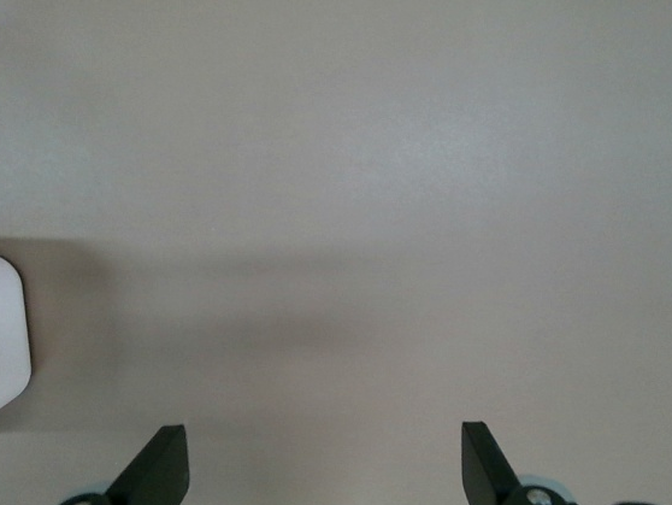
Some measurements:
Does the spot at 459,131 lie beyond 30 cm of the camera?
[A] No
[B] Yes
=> [B]
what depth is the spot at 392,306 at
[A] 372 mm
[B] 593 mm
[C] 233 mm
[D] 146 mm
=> [B]
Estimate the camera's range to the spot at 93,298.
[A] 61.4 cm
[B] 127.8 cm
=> [A]
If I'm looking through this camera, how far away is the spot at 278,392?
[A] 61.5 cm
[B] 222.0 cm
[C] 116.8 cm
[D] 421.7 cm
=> [A]
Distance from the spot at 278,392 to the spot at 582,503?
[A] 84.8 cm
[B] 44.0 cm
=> [B]
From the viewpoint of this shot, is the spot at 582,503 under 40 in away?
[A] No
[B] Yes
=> [B]
